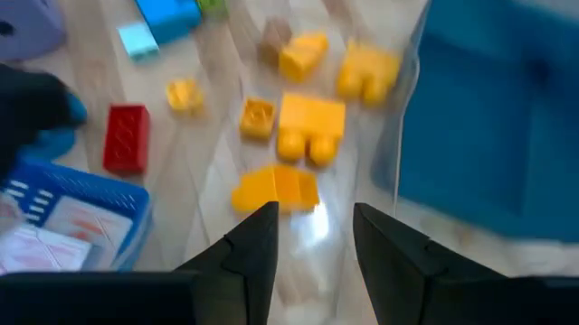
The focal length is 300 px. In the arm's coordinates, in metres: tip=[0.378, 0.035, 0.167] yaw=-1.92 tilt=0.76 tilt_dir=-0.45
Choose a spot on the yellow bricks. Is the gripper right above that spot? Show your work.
Yellow bricks: pixel (303, 128)
Where the gripper would land: (283, 258)
Error right in the picture ≈ 0.015 m
Error up in the picture ≈ 0.115 m
Picture right, in the arm's axes = (cos(yaw), sin(yaw)) = (cos(-1.92), sin(-1.92)) = (-0.342, -0.940)
Picture up, in the arm's axes = (-sin(yaw), cos(yaw)) = (0.940, -0.342)
Move = error right × picture right + error up × picture up = 0.015 × (-0.342, -0.940) + 0.115 × (0.940, -0.342) = (0.103, -0.053) m
Target = tip + move = (0.378, 0.035) + (0.103, -0.053) = (0.481, -0.018) m
Length of the move = √(0.103² + (-0.053)²) = 0.116 m
Lined up (within 0.02 m)? 0.116 ≥ 0.02, so no
